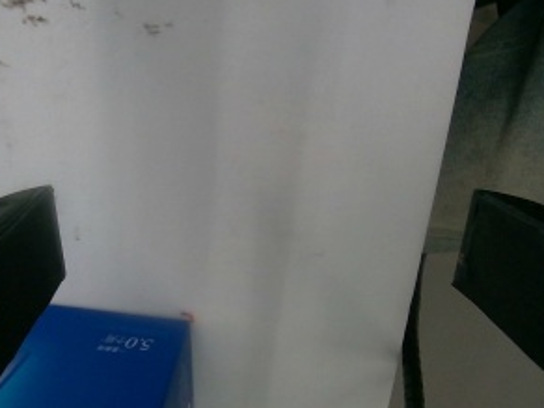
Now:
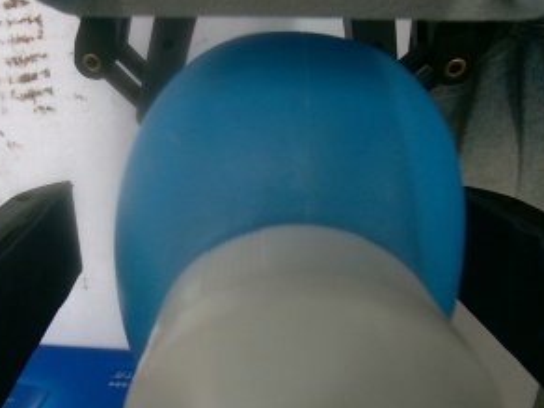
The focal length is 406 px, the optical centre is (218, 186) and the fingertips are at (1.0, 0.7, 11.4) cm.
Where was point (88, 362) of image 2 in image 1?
[75, 323]
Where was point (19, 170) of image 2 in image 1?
[5, 95]
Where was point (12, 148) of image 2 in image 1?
out of view
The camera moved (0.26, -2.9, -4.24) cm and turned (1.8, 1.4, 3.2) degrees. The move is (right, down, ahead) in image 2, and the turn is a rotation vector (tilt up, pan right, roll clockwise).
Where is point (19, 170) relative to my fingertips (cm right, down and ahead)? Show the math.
Same point in image 1: (5, 95)
Lens distortion: small
Without the rotation = (5, 95) rotated by (-1.8, -1.4, -3.2) degrees = (-11, 120)
Parallax in y = 120 - 170 = -50 px
Pixels from centre = 120 - 186 = -66 px
Depth = (focal length * move down - pixels from centre * move ahead) / parallax = (406 * (-2.9) - (-66) * (-4.24)) / (-50) = (-1177.4 - 279.84) / (-50) = -1457.24 / (-50) = 29.1 cm
Right of the camera = (x - centre x) * depth / focal length = (19 - 218) * 29.1 / 406 = -14.3 cm
Down from the camera = (y - centre y) * depth / focal length = (170 - 186) * 29.1 / 406 = -1.1 cm
Offset = (right, down, depth) - fingertips = (-14.3, -1.1, 29.1) - (1.0, 0.7, 11.4) = (-15.3, -1.8, 17.7) cm
Between the fingers? no
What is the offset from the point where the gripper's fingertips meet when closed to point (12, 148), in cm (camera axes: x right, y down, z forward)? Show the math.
Same point in image 1: out of view, so can't triangulate
Depth by eye ~ 28.0 cm
Right of the camera = (x - centre x) * depth / focal length = (12 - 218) * 28.0 / 406 = -14.2 cm
Down from the camera = (y - centre y) * depth / focal length = (148 - 186) * 28.0 / 406 = -2.6 cm
Offset = (right, down, depth) - fingertips = (-14.2, -2.6, 28.0) - (1.0, 0.7, 11.4) = (-15.2, -3.3, 16.6) cm
Between the fingers? no
